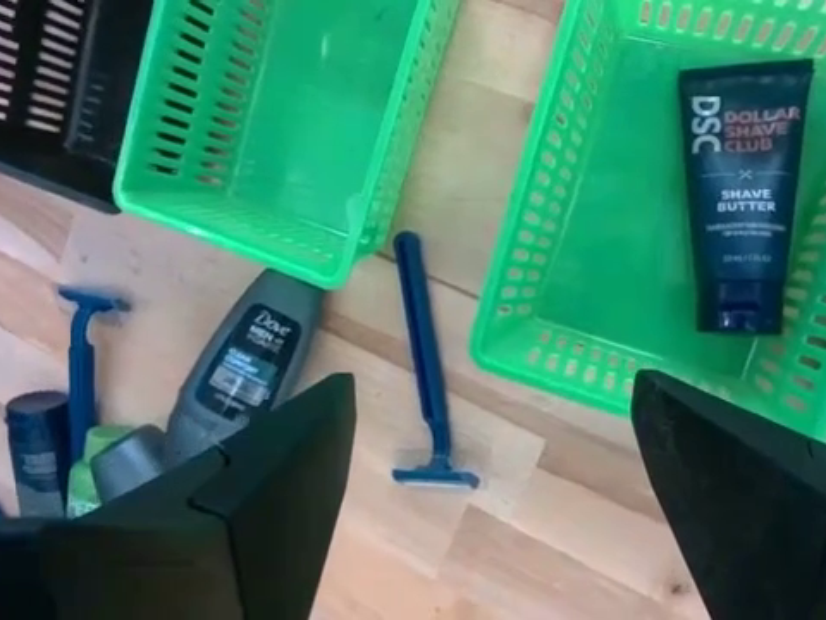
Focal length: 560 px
If a cover slid in from the right edge of the image, would the grey oval tube at <241, 372> be hidden after or before the thin blue-black razor at <419, 360>? after
To give the grey oval tube at <241, 372> more sideways clearance from the thin blue-black razor at <419, 360>, which way should the grey oval tube at <241, 372> be slid in the image, left or right? left
Taking image rows numbered from the top, is the row of the grey oval tube at <241, 372> minus the row of the black tube at <745, 190> negative or positive? positive
